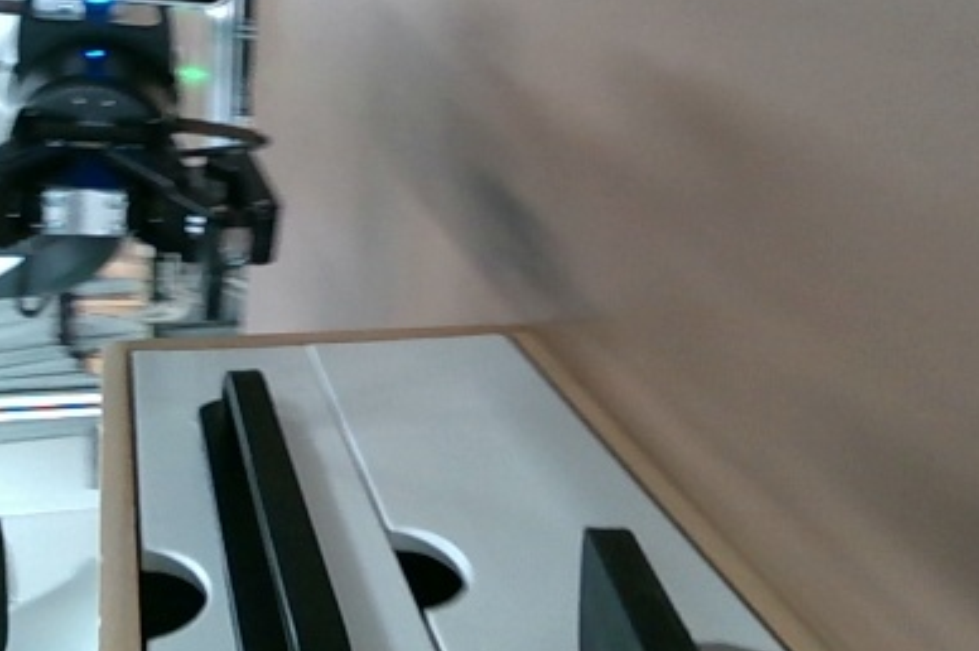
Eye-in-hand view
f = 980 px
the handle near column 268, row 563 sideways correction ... left by 1.4 cm
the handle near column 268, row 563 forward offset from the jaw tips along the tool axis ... 9.1 cm
